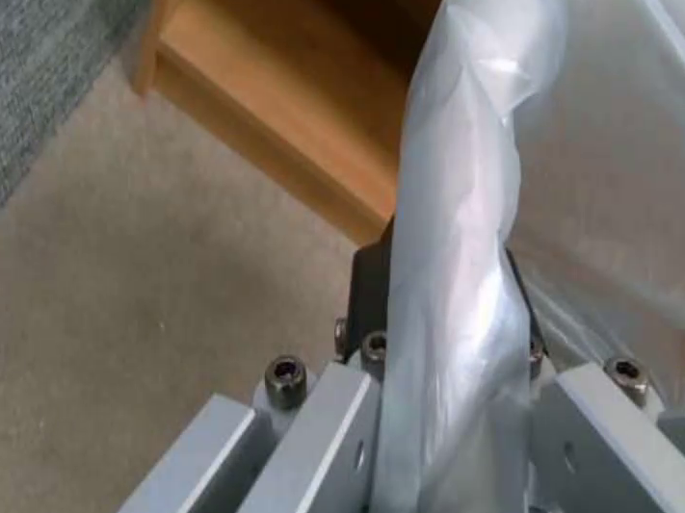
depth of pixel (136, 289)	428 mm.
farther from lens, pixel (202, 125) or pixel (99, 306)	Pixel (202, 125).
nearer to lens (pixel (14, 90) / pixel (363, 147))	Pixel (14, 90).
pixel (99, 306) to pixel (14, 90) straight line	166 mm.
